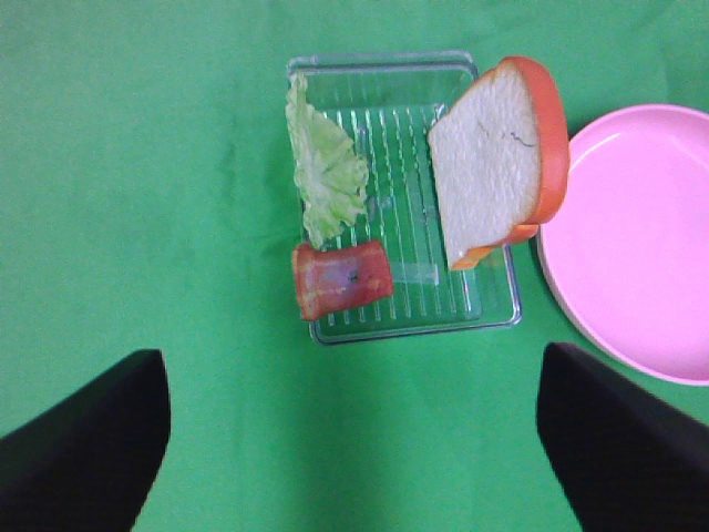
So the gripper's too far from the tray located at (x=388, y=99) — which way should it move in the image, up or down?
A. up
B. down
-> A.
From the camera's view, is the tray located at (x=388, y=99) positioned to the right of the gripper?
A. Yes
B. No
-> A.
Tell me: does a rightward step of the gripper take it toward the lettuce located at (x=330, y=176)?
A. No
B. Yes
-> A.
